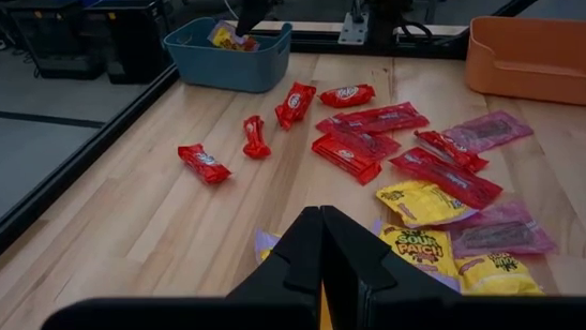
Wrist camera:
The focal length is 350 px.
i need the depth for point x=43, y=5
Approximately 2.281 m

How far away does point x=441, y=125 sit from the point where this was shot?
Approximately 0.488 m

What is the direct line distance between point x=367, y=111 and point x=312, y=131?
Approximately 0.089 m

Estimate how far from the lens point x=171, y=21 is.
Approximately 2.581 m

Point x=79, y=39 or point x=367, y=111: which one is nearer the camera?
Point x=367, y=111

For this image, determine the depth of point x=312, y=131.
Approximately 0.493 m

